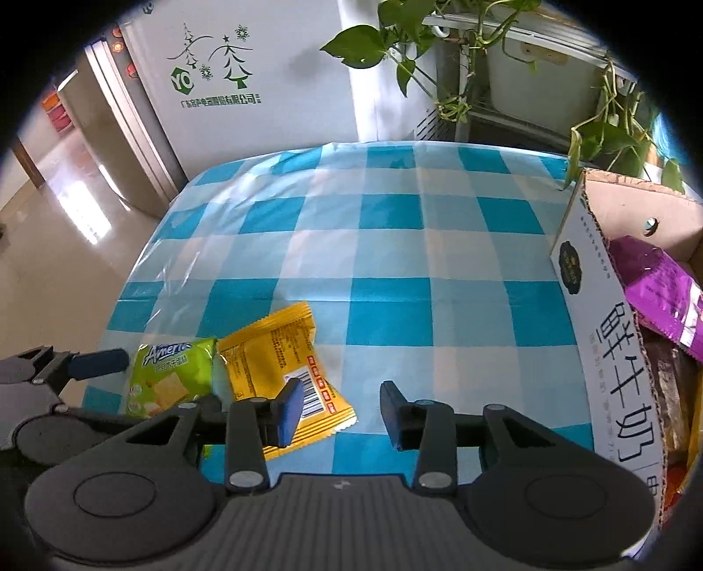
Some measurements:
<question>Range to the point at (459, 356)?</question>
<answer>0.193 metres</answer>
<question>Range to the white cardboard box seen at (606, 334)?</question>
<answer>0.142 metres</answer>
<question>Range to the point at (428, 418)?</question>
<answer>0.082 metres</answer>
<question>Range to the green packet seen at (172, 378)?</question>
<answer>0.189 metres</answer>
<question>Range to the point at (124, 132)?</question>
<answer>0.544 metres</answer>
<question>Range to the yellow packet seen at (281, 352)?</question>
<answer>0.195 metres</answer>
